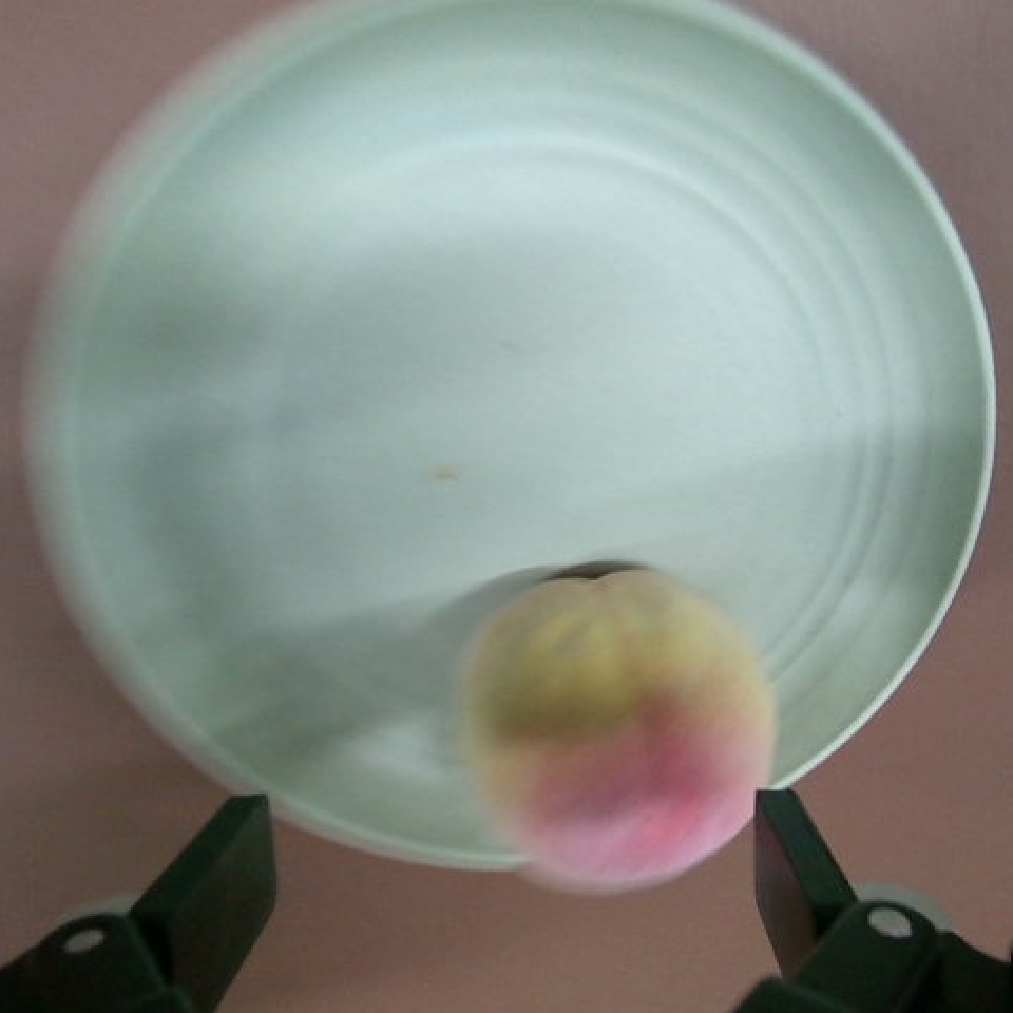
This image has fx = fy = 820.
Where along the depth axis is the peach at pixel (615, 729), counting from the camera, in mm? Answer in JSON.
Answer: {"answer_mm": 184}
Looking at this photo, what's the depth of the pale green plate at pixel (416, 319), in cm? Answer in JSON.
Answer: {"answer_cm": 19.6}
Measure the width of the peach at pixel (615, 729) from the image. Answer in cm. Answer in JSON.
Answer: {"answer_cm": 7.8}
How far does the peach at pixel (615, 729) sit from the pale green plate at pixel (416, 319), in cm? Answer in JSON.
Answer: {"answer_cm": 10.7}
